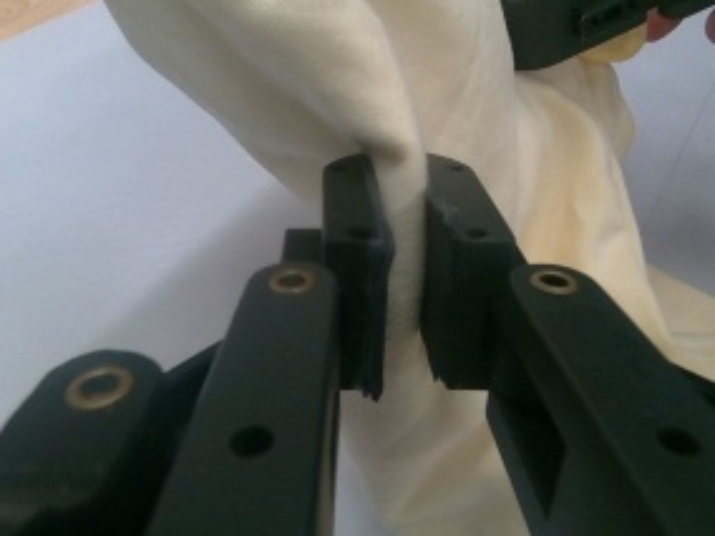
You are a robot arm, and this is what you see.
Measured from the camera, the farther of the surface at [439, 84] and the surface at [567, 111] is the surface at [567, 111].
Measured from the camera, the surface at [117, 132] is 0.242 m away.
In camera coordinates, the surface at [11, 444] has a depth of 0.055 m.
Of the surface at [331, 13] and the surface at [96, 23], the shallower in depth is the surface at [331, 13].
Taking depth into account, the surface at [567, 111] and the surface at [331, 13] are 0.110 m apart.
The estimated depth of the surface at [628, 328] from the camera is 0.067 m.
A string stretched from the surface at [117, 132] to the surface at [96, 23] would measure 0.082 m.
